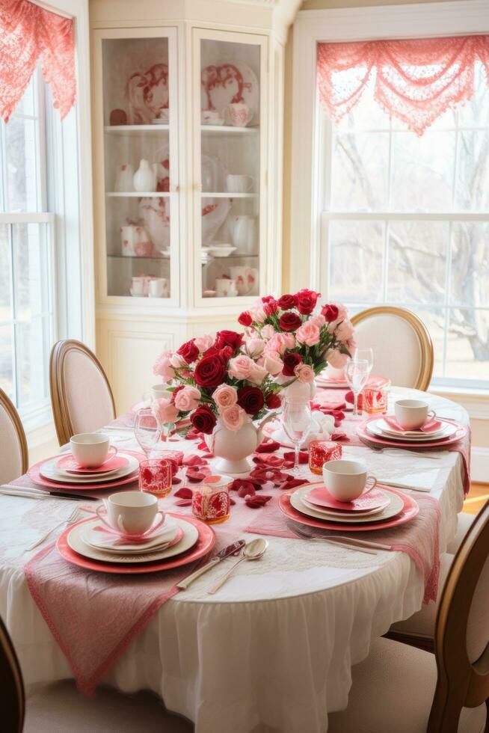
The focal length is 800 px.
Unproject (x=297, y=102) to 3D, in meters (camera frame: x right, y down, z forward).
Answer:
(0.27, -1.32, 3.98)

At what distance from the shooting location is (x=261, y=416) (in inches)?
73.6

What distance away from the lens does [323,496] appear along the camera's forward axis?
5.54 ft

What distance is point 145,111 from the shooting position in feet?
12.1

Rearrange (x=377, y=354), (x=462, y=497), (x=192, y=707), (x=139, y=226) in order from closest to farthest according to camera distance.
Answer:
1. (x=192, y=707)
2. (x=462, y=497)
3. (x=377, y=354)
4. (x=139, y=226)

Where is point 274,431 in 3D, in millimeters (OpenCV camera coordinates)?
(85, 188, 2281)

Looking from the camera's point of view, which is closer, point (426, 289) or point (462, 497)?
point (462, 497)

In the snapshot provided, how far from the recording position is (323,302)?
13.8ft

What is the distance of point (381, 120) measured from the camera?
4055 mm

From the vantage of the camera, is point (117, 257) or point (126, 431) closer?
point (126, 431)

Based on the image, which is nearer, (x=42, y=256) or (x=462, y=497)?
(x=462, y=497)

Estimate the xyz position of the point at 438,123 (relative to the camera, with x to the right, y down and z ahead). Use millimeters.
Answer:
(967, -1213, 3965)

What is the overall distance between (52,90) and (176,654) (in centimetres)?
269

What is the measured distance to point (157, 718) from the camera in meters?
1.40

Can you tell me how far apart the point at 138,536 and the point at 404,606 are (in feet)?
1.68

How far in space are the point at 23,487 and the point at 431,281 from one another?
9.32 ft

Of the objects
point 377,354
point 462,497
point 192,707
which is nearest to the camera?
point 192,707

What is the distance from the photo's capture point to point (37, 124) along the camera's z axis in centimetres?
346

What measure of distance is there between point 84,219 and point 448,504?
2309 millimetres

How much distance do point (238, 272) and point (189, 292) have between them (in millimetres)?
294

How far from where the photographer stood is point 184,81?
3.57m

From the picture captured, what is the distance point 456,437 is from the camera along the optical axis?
2.21 metres

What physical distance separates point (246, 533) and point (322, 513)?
16 centimetres
